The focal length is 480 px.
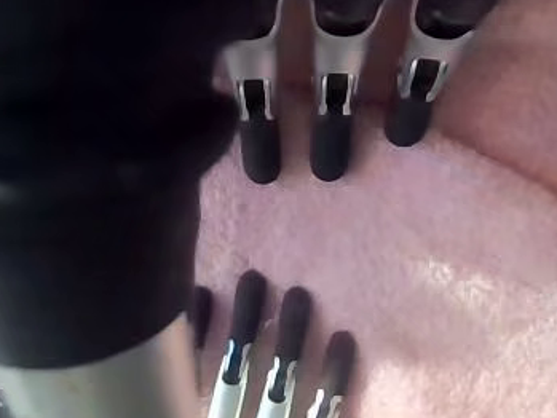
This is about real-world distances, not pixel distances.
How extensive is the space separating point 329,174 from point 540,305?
0.078 metres

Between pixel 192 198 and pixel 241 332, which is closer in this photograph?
pixel 192 198

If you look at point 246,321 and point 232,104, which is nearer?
point 232,104

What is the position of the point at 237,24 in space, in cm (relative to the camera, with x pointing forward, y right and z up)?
(5.7, -0.5, 2.1)

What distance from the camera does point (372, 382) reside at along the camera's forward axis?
0.168m

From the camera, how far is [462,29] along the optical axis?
0.352ft

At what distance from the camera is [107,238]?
53 mm

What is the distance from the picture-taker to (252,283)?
16.4cm

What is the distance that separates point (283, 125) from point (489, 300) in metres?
0.086

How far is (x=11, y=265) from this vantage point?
0.052 meters

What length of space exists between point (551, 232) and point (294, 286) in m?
0.081

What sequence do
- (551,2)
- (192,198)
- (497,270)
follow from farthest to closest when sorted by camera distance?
(497,270) → (551,2) → (192,198)

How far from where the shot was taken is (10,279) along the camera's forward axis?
53 millimetres

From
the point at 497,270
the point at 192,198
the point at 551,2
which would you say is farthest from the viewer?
the point at 497,270

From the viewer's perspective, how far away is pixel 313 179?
6.09 inches

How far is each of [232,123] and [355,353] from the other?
0.404 feet

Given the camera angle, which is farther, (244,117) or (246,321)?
(246,321)

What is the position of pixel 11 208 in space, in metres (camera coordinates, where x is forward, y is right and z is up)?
(0.049, -0.027, 0.000)

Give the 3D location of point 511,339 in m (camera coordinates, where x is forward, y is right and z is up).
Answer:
(0.152, 0.076, -0.043)

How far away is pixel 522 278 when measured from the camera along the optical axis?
0.482 feet

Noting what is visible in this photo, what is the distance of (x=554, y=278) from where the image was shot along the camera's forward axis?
0.474ft

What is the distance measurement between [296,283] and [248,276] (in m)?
0.017

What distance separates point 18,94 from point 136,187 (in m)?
0.014
